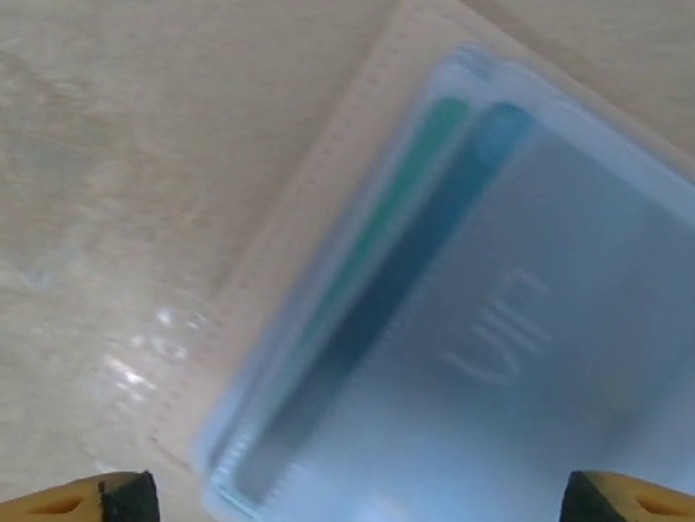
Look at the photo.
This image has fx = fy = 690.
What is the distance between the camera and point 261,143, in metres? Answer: Approx. 0.133m.
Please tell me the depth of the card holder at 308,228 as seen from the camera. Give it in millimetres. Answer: Approx. 133mm.
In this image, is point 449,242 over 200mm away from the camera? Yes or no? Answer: No.
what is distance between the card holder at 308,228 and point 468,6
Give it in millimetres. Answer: Approx. 50mm.
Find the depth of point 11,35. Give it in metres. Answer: Approx. 0.140m.
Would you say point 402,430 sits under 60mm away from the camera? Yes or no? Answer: No.
